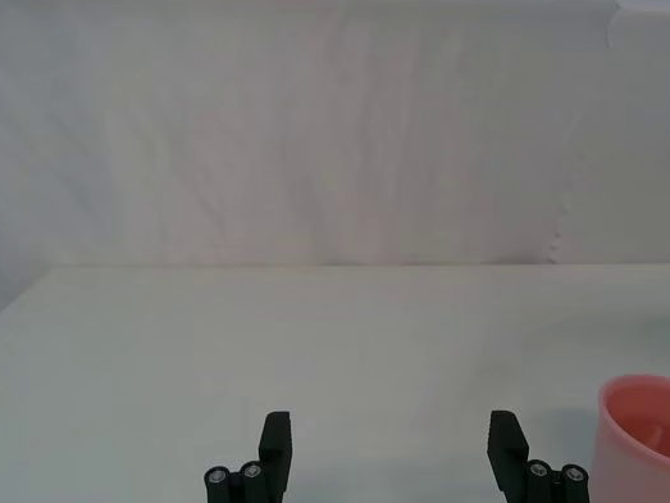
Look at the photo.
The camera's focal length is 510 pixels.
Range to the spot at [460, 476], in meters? 0.328 meters
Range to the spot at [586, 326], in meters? 0.502 meters
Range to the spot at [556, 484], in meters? 0.135 meters
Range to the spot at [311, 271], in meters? 0.605 meters
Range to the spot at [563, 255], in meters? 0.627 meters
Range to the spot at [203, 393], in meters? 0.404 meters
